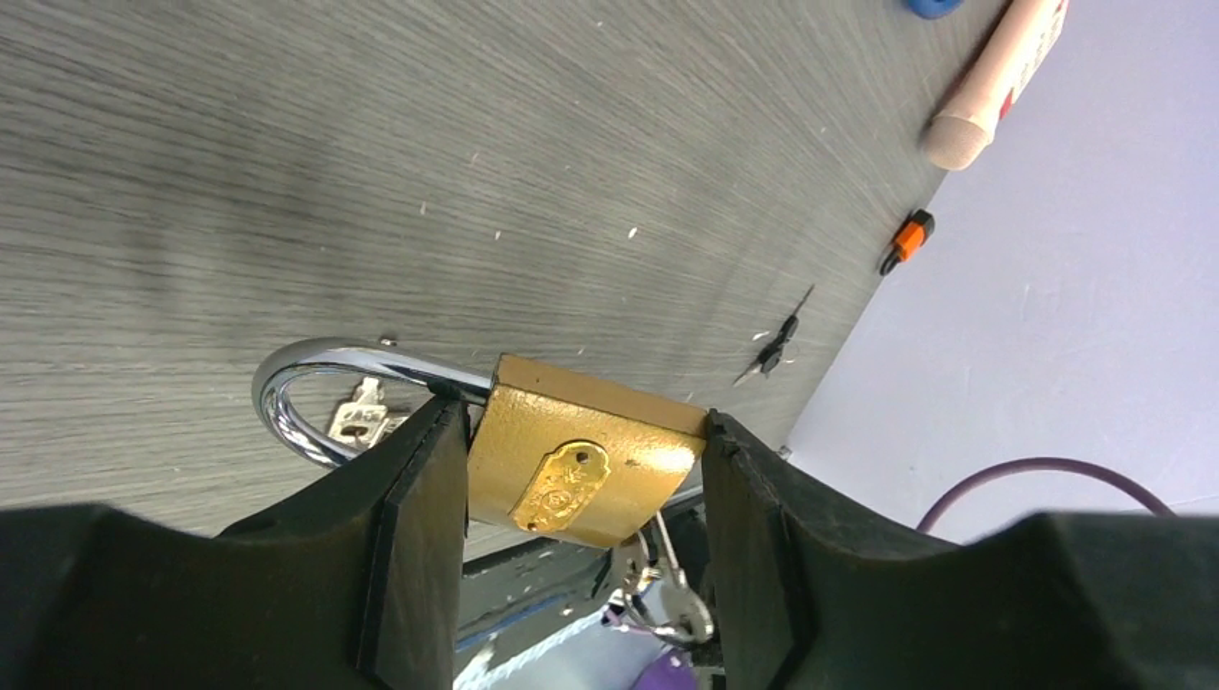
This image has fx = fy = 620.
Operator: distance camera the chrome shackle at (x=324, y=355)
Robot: The depth is 14.2 cm.
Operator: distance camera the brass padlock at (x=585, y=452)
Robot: The depth is 14.2 cm.
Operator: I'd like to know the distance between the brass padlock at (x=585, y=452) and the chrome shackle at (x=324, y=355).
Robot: approx 6.4 cm
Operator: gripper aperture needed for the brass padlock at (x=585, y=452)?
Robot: Probably around 4.9 cm.
